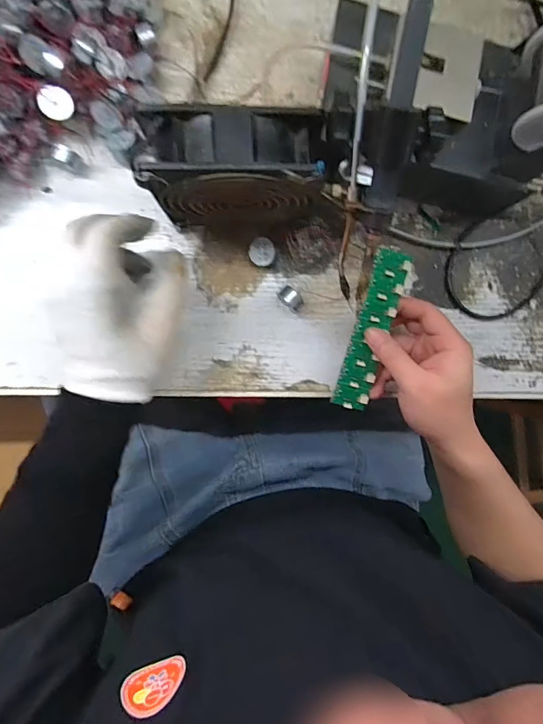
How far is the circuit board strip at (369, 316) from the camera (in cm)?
35.3
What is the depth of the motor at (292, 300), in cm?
37.3
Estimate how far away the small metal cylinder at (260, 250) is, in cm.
37.1
